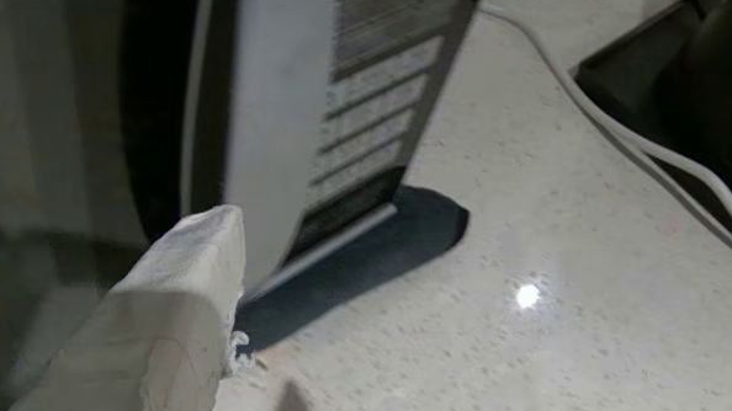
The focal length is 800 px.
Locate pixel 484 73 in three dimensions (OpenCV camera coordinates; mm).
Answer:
(78, -85, 521)

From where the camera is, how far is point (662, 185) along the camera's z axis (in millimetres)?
499

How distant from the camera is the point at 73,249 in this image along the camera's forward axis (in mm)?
244

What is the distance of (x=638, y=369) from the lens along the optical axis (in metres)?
0.415

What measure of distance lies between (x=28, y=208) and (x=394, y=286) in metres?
0.225

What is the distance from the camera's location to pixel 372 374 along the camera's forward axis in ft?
1.248

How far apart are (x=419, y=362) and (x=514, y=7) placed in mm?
289

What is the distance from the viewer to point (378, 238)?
40.4cm

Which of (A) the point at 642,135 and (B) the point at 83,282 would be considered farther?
(A) the point at 642,135

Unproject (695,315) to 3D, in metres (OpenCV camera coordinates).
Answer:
(0.192, 0.064, 0.445)

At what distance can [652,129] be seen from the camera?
523mm

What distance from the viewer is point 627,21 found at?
1.926ft

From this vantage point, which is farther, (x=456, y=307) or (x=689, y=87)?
(x=689, y=87)

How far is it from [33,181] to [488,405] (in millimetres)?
249

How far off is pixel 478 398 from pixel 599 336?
84 millimetres

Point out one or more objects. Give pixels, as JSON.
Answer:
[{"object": "curved silver handle", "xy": [281, 23]}, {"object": "button panel", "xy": [386, 76]}]

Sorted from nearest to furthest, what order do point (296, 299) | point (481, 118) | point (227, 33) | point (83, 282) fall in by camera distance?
point (227, 33)
point (83, 282)
point (296, 299)
point (481, 118)

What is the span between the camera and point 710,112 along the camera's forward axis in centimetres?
51.1
